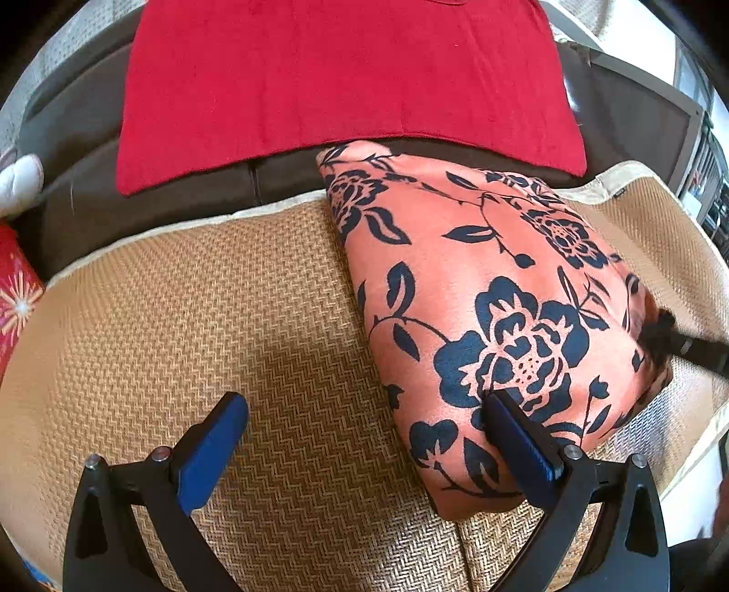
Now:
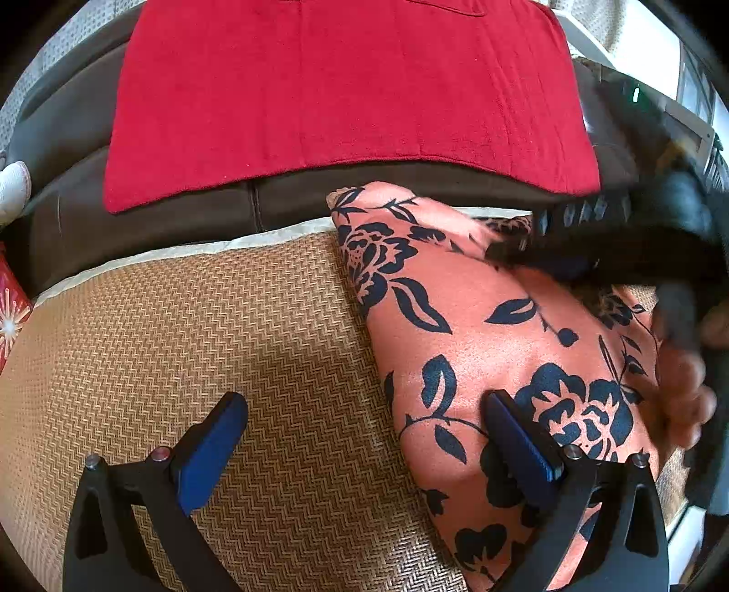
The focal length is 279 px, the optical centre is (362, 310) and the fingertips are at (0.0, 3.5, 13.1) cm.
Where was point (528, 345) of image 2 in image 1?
[483, 260]
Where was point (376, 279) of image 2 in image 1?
[352, 211]
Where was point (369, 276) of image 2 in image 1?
[347, 209]
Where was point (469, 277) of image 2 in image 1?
[434, 206]
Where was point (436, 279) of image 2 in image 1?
[402, 207]
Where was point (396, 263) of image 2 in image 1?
[369, 197]
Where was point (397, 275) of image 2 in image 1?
[370, 205]
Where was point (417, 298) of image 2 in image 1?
[384, 220]
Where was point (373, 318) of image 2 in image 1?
[349, 243]
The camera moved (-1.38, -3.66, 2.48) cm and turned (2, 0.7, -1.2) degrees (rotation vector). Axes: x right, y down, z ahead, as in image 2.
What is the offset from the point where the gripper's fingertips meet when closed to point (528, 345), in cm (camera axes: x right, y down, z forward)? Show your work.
Same point in image 1: (483, 260)
Lens distortion: too large to triangulate
Depth by eye ≈ 11.8 cm
Right of the camera ≈ 8.1 cm
Down from the camera ≈ 1.7 cm
Offset = (right, down, depth) - fingertips = (8.1, 1.7, 11.8) - (0.0, 3.5, 13.1) = (8.1, -1.8, -1.3) cm
Would the fingertips close on that exact spot? no
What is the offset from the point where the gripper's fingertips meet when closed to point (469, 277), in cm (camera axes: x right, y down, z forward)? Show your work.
Same point in image 1: (434, 206)
Lens distortion: too large to triangulate
Depth by eye ≈ 14.1 cm
Right of the camera ≈ 5.7 cm
Down from the camera ≈ -1.8 cm
Offset = (right, down, depth) - fingertips = (5.7, -1.8, 14.1) - (0.0, 3.5, 13.1) = (5.7, -5.3, 1.0) cm
Would the fingertips close on that exact spot? no
